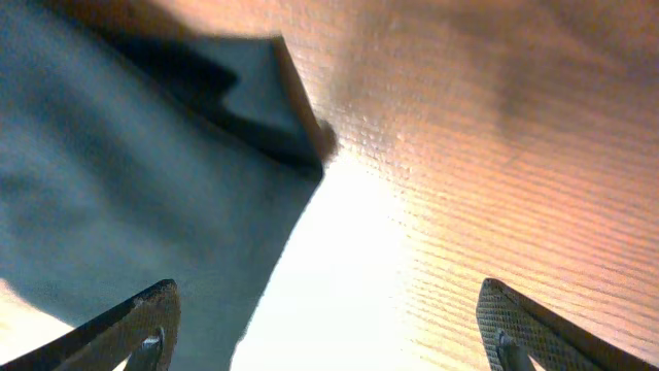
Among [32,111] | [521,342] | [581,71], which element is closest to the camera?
[521,342]

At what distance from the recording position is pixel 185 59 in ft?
0.48

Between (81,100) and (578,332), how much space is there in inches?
7.76

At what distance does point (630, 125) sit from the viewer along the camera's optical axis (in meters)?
0.13

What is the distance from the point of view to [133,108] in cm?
15.0

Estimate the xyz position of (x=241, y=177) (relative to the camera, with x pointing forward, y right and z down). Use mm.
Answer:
(158, -40, -3)

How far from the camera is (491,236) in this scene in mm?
154

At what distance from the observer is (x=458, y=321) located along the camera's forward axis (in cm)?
17.1

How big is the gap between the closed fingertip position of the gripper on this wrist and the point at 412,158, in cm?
7.9

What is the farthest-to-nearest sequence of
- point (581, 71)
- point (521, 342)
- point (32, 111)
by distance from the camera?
1. point (32, 111)
2. point (581, 71)
3. point (521, 342)

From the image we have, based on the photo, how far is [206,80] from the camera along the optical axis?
0.15 m

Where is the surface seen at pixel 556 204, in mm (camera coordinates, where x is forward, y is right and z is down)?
(144, 100, 9)

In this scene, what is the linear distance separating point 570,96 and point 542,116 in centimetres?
1.2

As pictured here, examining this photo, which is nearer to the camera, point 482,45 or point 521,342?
point 521,342

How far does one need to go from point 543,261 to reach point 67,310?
27.4 cm

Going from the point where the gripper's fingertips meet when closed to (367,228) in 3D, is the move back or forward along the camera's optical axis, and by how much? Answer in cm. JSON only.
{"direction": "forward", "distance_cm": 6.6}

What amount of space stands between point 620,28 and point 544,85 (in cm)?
2.9

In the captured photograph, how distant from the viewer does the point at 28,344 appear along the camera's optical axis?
230 millimetres

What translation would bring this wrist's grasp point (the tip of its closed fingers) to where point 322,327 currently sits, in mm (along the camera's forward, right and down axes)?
(91, -2, 45)

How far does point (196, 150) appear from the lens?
155 mm

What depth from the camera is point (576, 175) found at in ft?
0.46

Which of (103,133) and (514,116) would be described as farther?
(103,133)

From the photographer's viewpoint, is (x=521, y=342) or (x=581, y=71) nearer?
(x=521, y=342)

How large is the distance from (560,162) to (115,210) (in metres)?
0.21

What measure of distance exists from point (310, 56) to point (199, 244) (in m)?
0.11

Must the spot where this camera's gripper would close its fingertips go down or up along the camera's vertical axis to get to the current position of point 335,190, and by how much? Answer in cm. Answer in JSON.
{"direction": "up", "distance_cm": 3.2}

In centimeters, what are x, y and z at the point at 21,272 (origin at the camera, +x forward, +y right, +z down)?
(20.1, -18.5, 5.4)
